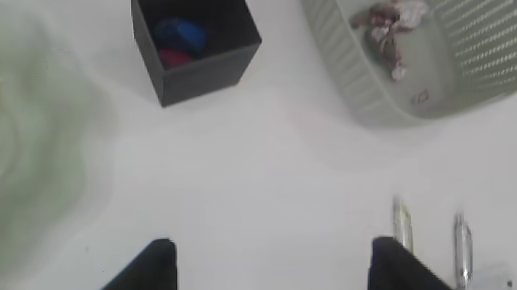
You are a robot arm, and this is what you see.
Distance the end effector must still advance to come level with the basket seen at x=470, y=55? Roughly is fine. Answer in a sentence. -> The axial distance from the jaws to the basket seen at x=470, y=55 is 0.36 meters.
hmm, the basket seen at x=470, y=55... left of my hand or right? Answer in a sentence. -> With the gripper as reference, the basket seen at x=470, y=55 sits to the right.
